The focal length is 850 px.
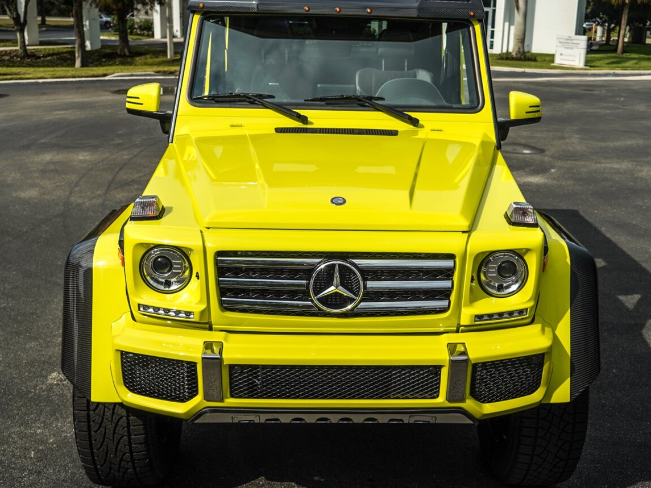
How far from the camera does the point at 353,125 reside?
4.51m

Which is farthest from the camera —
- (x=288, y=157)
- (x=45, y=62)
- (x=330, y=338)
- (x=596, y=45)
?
(x=596, y=45)

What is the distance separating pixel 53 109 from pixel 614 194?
37.8 feet

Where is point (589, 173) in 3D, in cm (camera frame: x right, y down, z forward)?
(361, -96, 1157)

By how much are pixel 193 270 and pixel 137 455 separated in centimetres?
93

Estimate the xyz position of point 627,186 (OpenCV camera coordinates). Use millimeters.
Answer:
(3860, -742, 10826)

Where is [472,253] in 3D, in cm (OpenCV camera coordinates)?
(56, 4, 325)

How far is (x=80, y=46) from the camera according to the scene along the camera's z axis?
29210mm

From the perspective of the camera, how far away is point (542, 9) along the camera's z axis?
47923mm

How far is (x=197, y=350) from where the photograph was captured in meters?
3.20

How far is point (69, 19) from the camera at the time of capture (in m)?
78.8

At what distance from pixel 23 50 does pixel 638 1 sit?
3158 centimetres

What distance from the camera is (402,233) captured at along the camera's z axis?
3276 millimetres

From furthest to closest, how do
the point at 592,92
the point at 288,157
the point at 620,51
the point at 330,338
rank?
the point at 620,51
the point at 592,92
the point at 288,157
the point at 330,338

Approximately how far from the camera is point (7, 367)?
5255mm

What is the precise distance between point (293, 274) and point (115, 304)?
28.2 inches

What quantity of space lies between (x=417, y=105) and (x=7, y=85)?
67.0 ft

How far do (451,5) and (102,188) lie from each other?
21.1 feet

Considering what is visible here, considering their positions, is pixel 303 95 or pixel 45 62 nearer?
pixel 303 95

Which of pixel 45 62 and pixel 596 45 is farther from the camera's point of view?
pixel 596 45

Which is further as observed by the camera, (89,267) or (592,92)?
(592,92)

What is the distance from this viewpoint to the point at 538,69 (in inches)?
1275

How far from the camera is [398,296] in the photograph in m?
3.32
